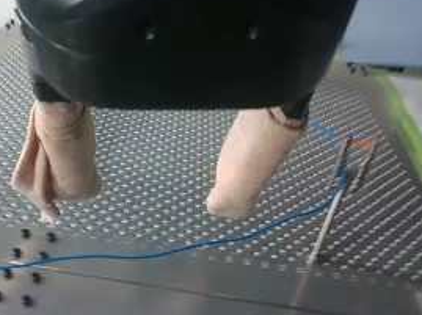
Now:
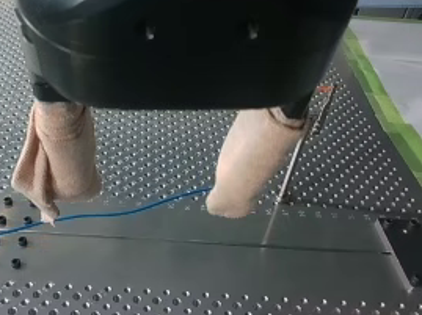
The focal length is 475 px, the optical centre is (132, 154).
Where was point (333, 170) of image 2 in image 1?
[372, 231]
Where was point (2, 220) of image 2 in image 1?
[17, 252]
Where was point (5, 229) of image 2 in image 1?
[19, 262]
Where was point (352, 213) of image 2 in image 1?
[392, 281]
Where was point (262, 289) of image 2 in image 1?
out of view
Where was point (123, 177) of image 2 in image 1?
[146, 219]
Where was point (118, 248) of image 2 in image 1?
[135, 294]
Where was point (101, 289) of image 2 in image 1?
out of view
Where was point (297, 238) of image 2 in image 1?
[329, 303]
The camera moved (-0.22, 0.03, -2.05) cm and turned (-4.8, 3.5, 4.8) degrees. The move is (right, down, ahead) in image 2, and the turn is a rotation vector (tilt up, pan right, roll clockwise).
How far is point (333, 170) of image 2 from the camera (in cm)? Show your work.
Same point in image 1: (372, 231)
Lens distortion: small
Without the rotation = (372, 231) rotated by (4.8, -3.5, -4.8) degrees = (339, 171)
Shift in x = 339 - 333 = 6 px, too small to triangulate
Depth by eye ≈ 65.2 cm
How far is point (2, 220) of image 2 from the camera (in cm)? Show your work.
Same point in image 1: (17, 252)
Lens distortion: small
Without the rotation = (17, 252) rotated by (4.8, -3.5, -4.8) degrees = (-5, 223)
Shift in x = -5 - 2 = -7 px, too small to triangulate
Depth by eye ≈ 54.6 cm
